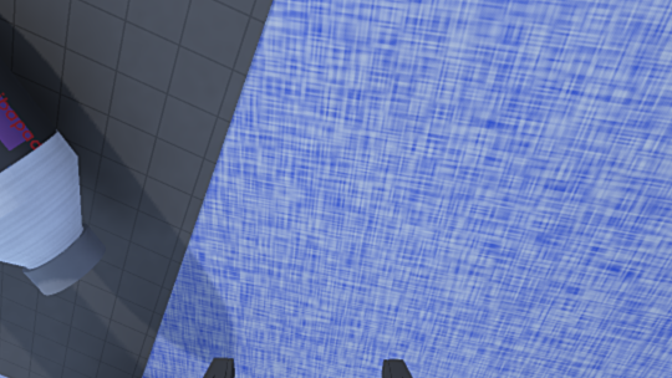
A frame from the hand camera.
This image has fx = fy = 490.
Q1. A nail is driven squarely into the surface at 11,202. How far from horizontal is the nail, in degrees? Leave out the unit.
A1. 39

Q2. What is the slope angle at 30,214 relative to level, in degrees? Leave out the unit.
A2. 62

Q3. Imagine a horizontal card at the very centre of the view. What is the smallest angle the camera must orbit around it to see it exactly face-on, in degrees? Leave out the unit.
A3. 35

